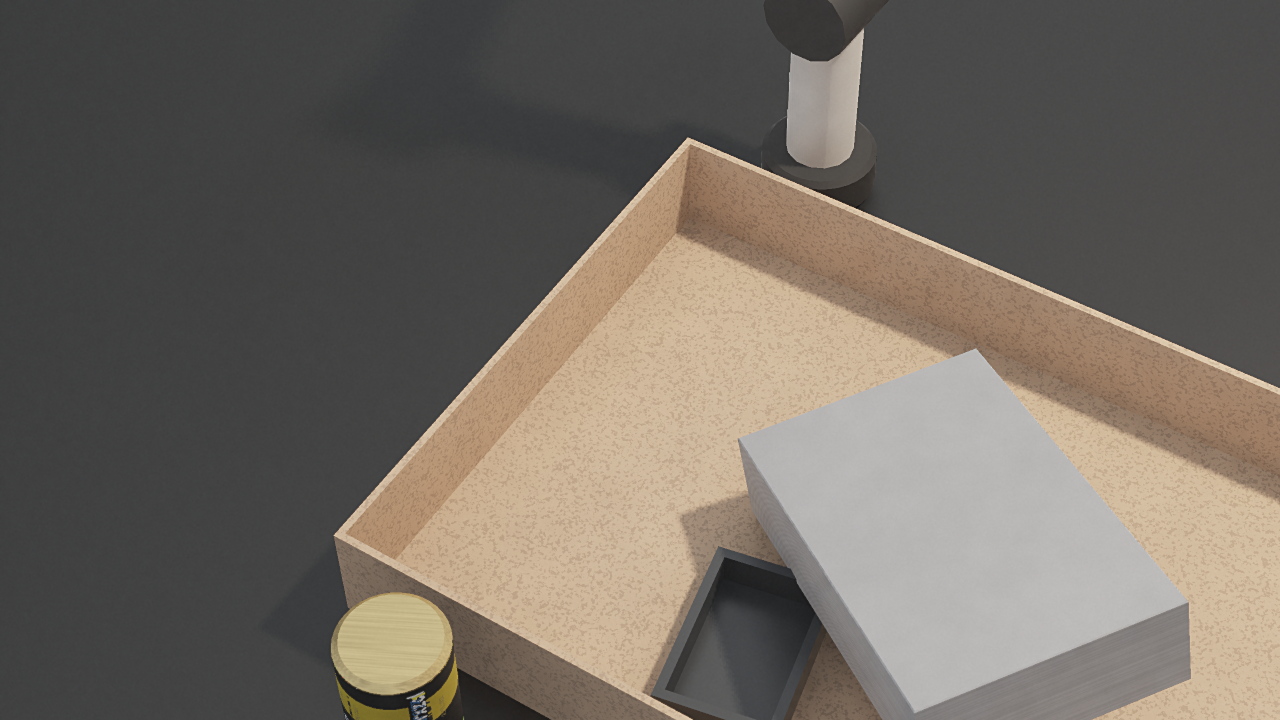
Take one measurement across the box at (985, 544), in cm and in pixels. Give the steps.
Real size ~ 17.2 cm
Opposite edges: (833, 640), (1087, 481)
Size in pixels = sqrt((1087 - 833)**2 + (640 - 481)**2) = 300 px
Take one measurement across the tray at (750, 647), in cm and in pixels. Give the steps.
Real size ~ 8.1 cm
Opposite edges: (685, 618), (808, 674)
Size in pixels = sqrt((808 - 685)**2 + (674 - 618)**2) = 135 px
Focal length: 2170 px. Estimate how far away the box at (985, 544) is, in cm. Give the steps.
Depth = focal length * real size / size in pixels = 2170 * 17.2 / 300 = 124.4 cm
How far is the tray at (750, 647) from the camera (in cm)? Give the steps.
Depth = focal length * real size / size in pixels = 2170 * 8.1 / 135 = 130.2 cm
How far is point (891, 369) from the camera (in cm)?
145.4
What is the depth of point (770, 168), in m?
1.54
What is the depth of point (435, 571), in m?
1.35
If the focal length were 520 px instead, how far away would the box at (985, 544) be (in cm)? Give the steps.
Depth = focal length * real size / size in pixels = 520 * 17.2 / 300 = 29.8 cm
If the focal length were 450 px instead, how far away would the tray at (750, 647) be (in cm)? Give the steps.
Depth = focal length * real size / size in pixels = 450 * 8.1 / 135 = 27.0 cm
